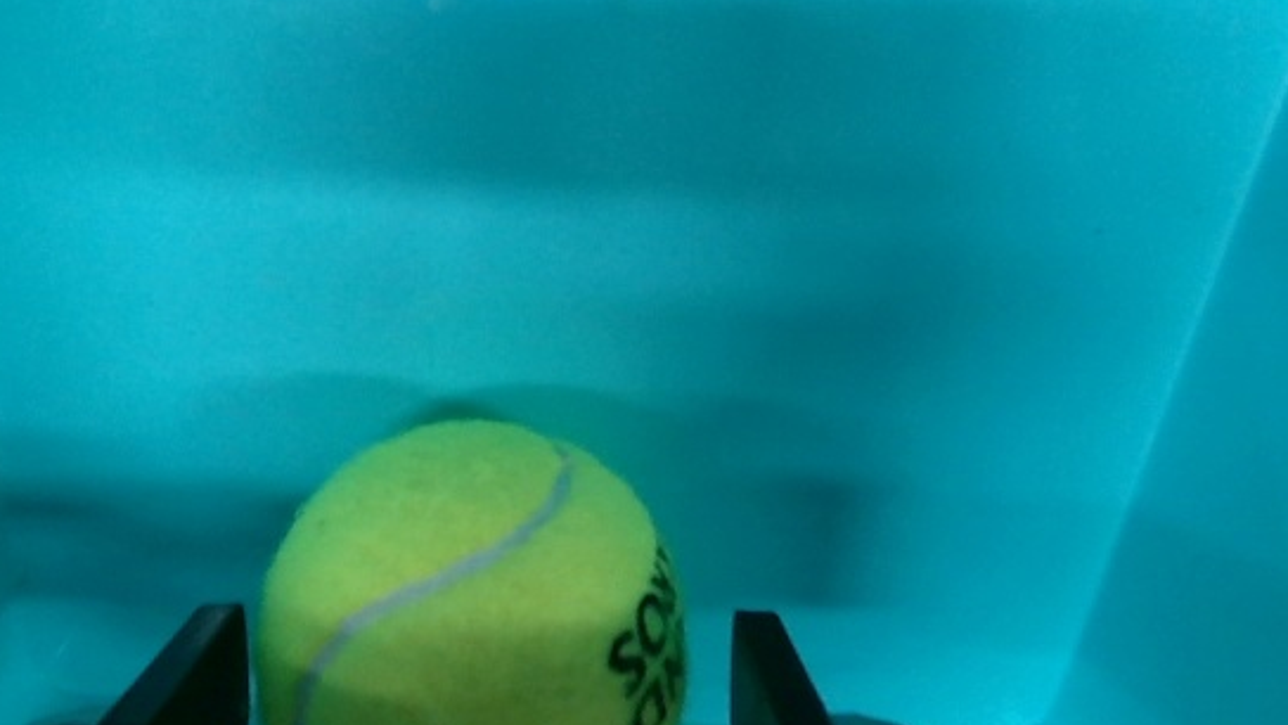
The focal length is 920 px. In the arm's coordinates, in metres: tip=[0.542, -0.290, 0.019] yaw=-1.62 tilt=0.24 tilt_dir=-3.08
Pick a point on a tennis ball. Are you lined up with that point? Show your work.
Tennis ball: at (474, 666)
Where the gripper would land: (497, 640)
Offset right in the picture ≈ -0.002 m
Offset up in the picture ≈ 0.022 m (measured parallel to the ground, though from here the point appears below the landing spot)
Picture right, in the arm's axes = (cos(yaw), sin(yaw)) = (cos(-1.62), sin(-1.62)) = (-0.049, -0.999)
Picture up, in the arm's axes = (-sin(yaw), cos(yaw)) = (0.999, -0.049)
Move = offset right × picture right + offset up × picture up = -0.002 × (-0.049, -0.999) + 0.022 × (0.999, -0.049) = (0.022, 0.001) m
Goal = tip + move = (0.542, -0.290) + (0.022, 0.001) = (0.564, -0.289) m
Distance to move = √(0.022² + 0.001²) = 0.022 m
Lined up (within 0.02 m)? 0.022 ≥ 0.02, so no
